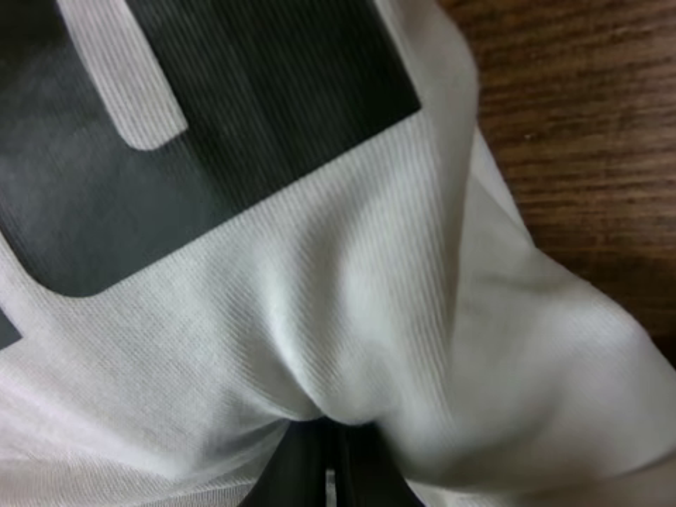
the cloth located at [314, 282] depth from viewpoint - 7.2 cm.
pixel [100, 119] observed depth - 7.0 cm.
3D dist pixel [376, 258] to the cloth located at [314, 282] - 1.0 cm.
pixel [438, 144] depth value - 6.6 cm.
pixel [376, 258] camera distance - 7.0 cm.
pixel [603, 196] z distance from camera - 7.0 cm.
distance from pixel [603, 196] to pixel [416, 254] - 3.0 cm.
true distance pixel [90, 330] to pixel [238, 137] - 4.4 cm.
